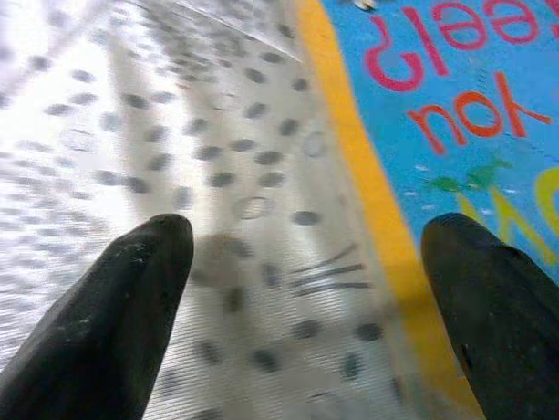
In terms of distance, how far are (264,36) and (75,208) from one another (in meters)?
0.094

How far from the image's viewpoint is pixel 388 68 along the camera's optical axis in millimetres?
140

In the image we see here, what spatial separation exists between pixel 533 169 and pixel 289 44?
0.098 m

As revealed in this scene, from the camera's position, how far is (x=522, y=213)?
0.118 m

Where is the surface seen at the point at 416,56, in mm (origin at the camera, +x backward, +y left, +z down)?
(-143, -53, -59)

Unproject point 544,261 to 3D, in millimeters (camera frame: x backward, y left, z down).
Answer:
(-111, -80, 16)

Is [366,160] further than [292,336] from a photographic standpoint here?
Yes

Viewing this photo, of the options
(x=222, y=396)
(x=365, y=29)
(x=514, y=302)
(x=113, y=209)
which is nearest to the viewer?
(x=514, y=302)

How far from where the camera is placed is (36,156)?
12.5cm

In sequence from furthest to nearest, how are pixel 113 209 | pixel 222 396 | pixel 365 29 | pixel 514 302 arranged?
pixel 365 29
pixel 113 209
pixel 222 396
pixel 514 302

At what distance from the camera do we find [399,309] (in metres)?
0.107

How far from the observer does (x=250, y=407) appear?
97 mm

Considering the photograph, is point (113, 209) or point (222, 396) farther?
point (113, 209)

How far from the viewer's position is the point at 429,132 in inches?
5.09

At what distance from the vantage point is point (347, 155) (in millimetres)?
125

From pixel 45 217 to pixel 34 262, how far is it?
0.047 feet

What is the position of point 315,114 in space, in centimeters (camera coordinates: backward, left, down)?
(-13.1, -1.3, -3.4)

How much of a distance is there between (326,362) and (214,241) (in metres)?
0.048

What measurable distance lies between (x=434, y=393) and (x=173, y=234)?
3.16 inches

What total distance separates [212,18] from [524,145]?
0.419 ft

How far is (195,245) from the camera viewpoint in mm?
114

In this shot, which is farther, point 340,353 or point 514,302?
point 340,353

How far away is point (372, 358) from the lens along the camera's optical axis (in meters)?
0.102
